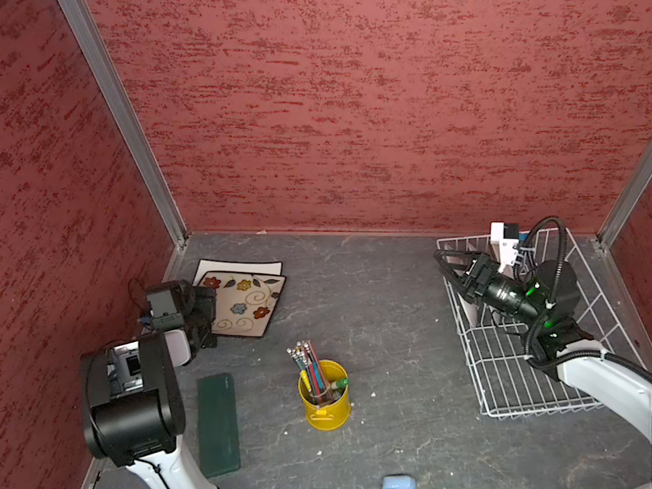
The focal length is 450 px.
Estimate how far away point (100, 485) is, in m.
0.834
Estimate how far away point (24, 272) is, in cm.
71.8
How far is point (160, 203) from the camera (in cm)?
116.8
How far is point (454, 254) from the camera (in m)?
0.730
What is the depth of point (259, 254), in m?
1.209
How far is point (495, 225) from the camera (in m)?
0.764
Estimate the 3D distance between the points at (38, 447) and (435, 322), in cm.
79.8
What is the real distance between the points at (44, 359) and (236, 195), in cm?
59.2
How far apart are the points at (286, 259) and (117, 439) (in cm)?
73.7
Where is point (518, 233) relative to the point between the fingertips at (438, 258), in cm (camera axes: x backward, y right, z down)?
2.6, 13.3, -4.2
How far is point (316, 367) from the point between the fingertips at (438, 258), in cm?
30.1
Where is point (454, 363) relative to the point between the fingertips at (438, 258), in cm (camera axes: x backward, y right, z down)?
-20.1, 6.5, 22.3
